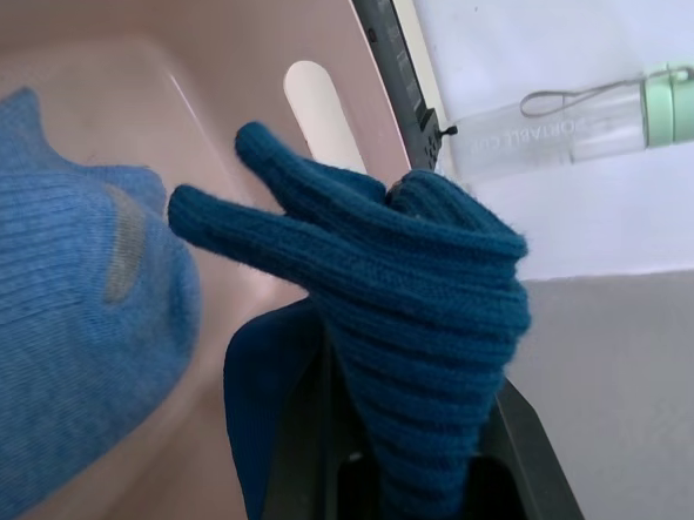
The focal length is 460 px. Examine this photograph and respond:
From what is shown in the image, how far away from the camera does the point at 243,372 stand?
0.107 m

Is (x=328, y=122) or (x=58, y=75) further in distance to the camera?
(x=328, y=122)

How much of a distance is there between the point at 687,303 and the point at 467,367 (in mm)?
588

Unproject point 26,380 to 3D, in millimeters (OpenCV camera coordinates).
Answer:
(-77, 29, 109)

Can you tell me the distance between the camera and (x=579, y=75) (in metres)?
0.489

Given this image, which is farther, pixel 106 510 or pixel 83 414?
pixel 106 510

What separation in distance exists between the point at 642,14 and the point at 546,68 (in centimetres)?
9.4

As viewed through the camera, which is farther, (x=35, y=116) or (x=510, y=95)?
(x=510, y=95)

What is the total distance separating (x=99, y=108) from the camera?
18.5 centimetres

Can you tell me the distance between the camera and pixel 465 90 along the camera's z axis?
0.545m

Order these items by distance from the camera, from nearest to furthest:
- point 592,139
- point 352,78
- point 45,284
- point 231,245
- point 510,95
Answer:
point 231,245 < point 45,284 < point 352,78 < point 592,139 < point 510,95

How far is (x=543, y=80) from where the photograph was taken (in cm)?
50.6

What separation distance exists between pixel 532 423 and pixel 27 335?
0.112 meters

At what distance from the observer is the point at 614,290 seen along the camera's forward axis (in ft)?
1.870

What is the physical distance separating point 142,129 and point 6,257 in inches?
4.40

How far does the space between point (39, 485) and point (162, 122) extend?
0.153m

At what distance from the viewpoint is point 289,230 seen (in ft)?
0.197

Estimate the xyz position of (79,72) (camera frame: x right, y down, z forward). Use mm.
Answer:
(-104, -73, 178)

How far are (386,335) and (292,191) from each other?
2.3 centimetres

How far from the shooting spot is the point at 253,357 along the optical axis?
0.107 m

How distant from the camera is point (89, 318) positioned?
0.127 meters

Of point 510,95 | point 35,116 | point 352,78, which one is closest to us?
point 35,116

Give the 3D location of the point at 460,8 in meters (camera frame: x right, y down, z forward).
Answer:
(0.123, -0.272, 0.498)
